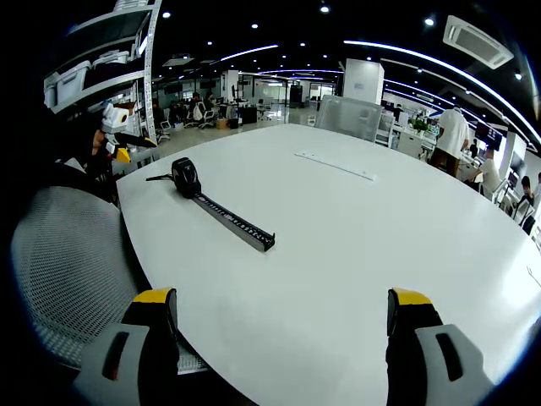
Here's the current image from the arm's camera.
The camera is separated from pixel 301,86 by 5.211 m.
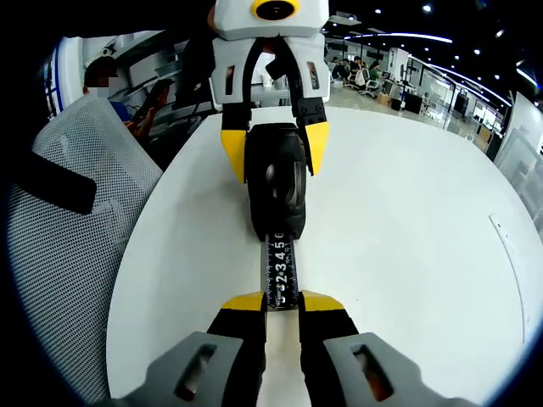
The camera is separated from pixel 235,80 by 0.111 m.
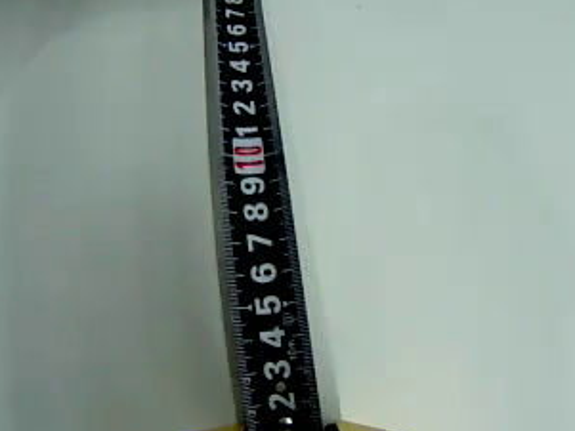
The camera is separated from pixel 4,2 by 0.180 m.
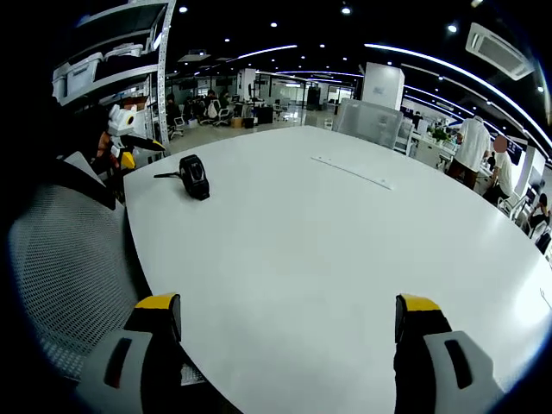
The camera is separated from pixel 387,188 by 0.485 m.
